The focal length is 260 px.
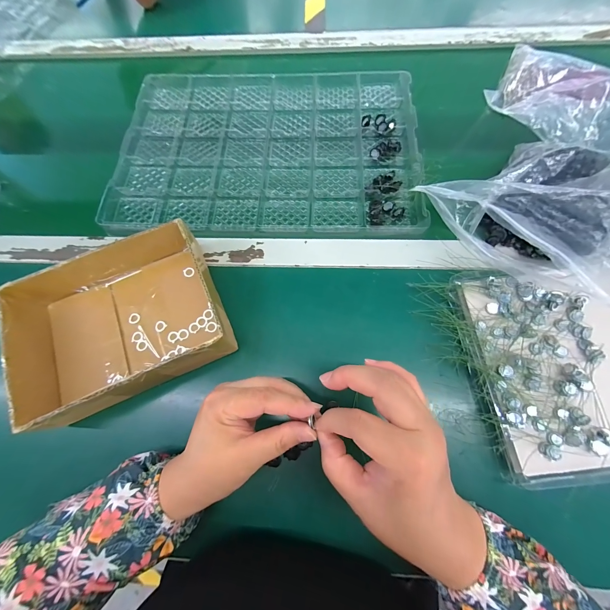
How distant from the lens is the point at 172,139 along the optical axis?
41.8 cm

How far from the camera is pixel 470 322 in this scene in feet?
0.923

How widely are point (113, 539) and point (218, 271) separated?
26.0cm

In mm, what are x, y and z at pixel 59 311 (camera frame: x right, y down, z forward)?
(-305, 8, 325)

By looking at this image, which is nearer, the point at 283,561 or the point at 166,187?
the point at 283,561

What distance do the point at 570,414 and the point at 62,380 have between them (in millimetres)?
528

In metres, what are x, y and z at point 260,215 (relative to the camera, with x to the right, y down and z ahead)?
(-0.063, -0.126, 0.369)

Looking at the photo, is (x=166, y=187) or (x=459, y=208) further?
(x=166, y=187)

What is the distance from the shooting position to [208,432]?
0.186 m

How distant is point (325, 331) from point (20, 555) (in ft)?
0.994

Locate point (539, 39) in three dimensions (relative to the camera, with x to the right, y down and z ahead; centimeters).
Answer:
(42.4, -48.0, 47.1)

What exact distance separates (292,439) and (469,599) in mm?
140

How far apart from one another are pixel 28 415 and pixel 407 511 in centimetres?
33.6

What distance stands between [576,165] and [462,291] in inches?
7.92

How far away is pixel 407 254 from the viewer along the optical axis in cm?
33.1

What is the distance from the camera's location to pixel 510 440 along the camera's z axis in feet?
0.798

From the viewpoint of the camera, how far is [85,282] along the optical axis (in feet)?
1.064

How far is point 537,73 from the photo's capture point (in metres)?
0.412

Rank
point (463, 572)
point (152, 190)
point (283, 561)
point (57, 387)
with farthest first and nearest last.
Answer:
point (152, 190) → point (57, 387) → point (283, 561) → point (463, 572)

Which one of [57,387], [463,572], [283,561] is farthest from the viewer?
[57,387]

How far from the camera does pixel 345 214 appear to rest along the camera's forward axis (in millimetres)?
365

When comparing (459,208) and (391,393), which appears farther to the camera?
(459,208)

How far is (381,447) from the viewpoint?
0.498ft
